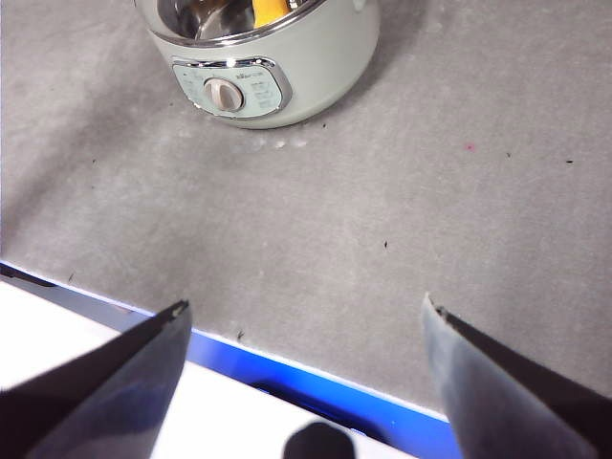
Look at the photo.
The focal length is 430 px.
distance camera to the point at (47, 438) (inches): 2.6
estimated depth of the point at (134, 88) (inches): 23.1
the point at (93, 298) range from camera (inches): 18.2
